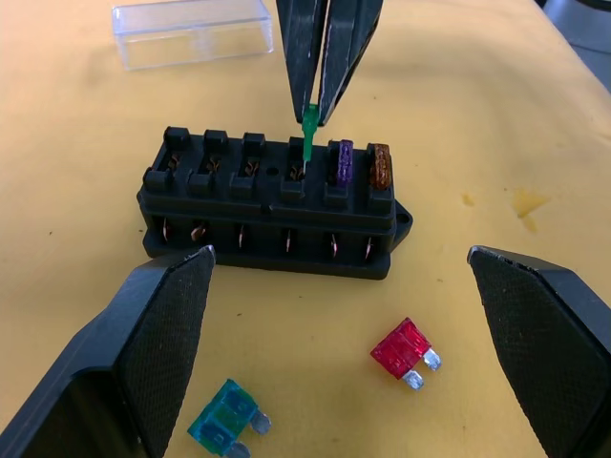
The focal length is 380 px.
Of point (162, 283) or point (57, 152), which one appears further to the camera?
point (57, 152)

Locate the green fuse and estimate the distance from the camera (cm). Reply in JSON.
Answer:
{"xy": [308, 141], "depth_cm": 13.7}

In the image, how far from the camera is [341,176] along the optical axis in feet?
0.446

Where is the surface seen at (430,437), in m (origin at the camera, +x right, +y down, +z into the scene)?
(0.039, 0.065, 0.116)

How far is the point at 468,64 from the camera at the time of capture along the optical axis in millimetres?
251

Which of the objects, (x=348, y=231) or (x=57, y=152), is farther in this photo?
(x=57, y=152)

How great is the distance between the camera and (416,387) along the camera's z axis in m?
0.123

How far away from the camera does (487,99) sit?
0.226 metres

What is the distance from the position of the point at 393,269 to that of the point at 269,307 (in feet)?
0.172

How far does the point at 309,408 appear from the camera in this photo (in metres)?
0.121

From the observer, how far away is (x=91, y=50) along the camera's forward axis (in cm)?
24.9

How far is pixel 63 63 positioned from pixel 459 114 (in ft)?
0.807

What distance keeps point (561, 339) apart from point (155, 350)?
72 mm

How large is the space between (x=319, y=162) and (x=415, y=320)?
7.0 centimetres

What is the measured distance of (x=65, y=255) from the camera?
0.512 ft

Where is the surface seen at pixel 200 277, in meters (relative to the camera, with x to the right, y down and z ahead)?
(-0.025, 0.013, 0.093)

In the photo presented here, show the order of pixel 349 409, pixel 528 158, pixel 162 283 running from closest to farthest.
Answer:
pixel 162 283
pixel 349 409
pixel 528 158

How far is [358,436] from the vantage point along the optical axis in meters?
0.116
